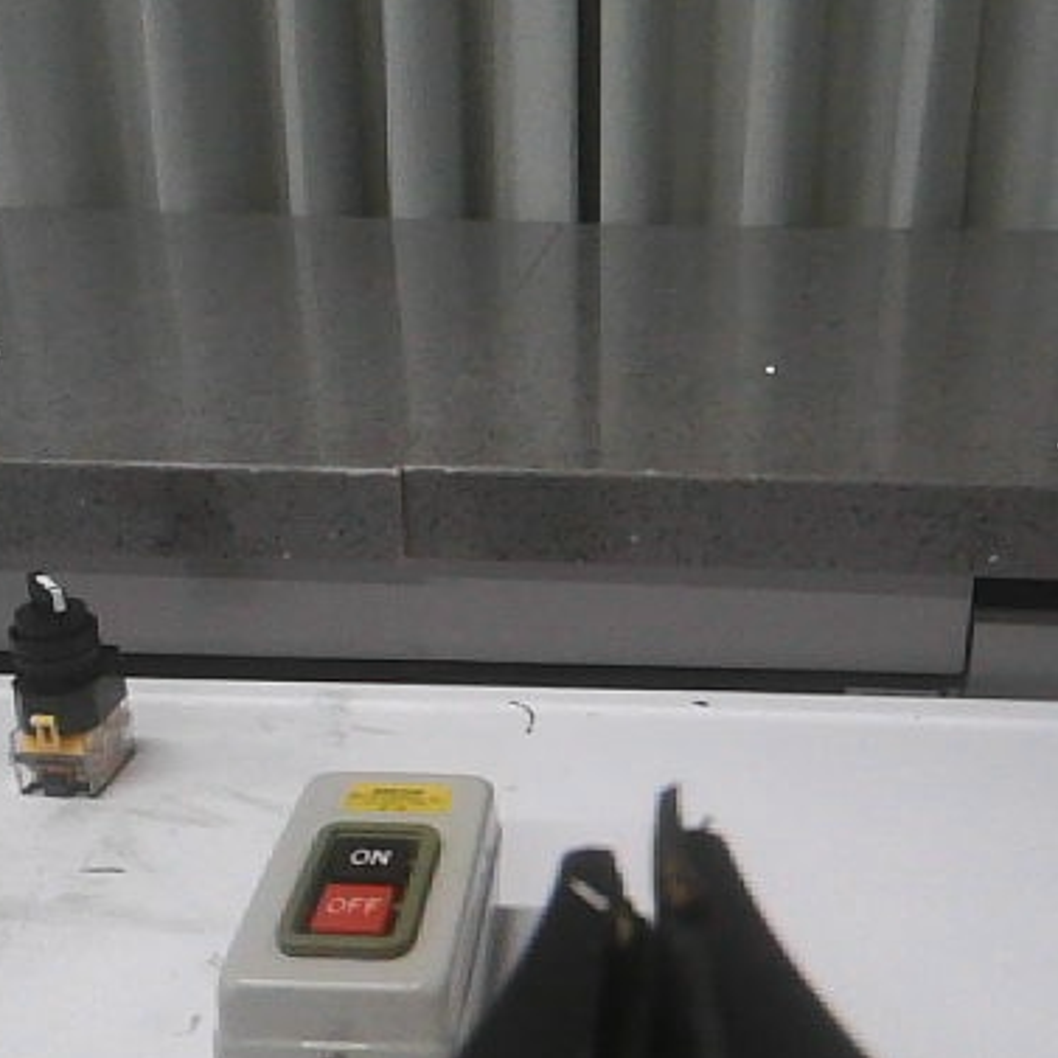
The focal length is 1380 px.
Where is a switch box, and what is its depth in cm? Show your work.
Location: (355, 975)
Edges: (228, 951), (485, 975)
Apparent span = √((485 − 228)² + (975 − 951)²) = 258 px
True span ≈ 6.6 cm
Depth = focal length × true span / apparent span = 1380 × 6.6 / 258 = 35.3 cm
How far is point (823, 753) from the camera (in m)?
0.514
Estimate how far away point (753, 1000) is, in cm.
8.6
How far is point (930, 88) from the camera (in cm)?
104.8
